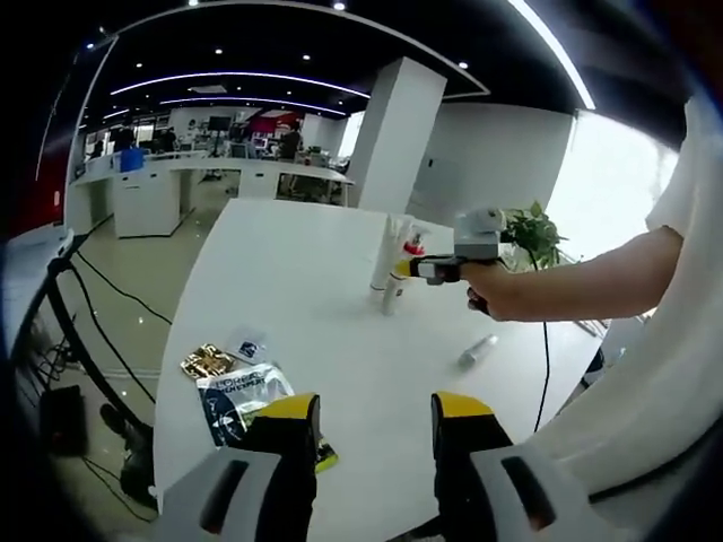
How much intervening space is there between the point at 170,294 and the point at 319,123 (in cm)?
588.6

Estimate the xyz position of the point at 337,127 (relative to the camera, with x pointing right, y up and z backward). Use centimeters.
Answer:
(-92.0, 418.9, -527.0)

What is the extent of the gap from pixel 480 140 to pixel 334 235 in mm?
3024

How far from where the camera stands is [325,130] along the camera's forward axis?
5.327 m

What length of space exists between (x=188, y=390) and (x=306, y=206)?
93.7 cm

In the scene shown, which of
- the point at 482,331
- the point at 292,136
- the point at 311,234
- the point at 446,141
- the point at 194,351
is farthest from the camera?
the point at 292,136

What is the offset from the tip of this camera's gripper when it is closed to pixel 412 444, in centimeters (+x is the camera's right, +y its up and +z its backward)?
(5.2, -14.1, -11.5)

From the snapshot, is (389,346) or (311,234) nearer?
(389,346)

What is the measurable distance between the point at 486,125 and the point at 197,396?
368.7 centimetres

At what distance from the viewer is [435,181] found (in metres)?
3.345

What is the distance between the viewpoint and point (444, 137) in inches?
122.10

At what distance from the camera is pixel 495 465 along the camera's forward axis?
0.156 ft

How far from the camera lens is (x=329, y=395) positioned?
27.5 cm

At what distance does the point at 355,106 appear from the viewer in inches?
191.40

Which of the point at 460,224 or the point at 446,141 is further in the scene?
the point at 446,141

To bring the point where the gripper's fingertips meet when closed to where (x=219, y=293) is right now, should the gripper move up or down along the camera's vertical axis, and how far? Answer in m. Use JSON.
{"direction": "up", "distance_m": 0.037}

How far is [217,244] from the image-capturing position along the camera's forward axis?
0.512 metres

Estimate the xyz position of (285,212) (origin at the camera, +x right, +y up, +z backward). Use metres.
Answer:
(-0.333, 0.279, -0.847)

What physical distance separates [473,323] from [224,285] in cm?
54.1

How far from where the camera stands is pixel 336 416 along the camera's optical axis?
0.252m

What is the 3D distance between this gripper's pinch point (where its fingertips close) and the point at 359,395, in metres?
0.188

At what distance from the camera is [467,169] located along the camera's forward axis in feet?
9.317

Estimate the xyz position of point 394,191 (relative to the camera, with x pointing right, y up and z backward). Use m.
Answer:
(0.285, 1.177, -2.824)

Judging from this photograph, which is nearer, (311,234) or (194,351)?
(194,351)

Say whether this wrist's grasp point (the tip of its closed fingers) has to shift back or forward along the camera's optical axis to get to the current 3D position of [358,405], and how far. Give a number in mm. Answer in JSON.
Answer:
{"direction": "forward", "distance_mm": 148}

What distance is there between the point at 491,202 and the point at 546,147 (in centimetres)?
104.5

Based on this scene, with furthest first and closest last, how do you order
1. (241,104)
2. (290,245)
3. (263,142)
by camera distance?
(241,104) > (263,142) > (290,245)
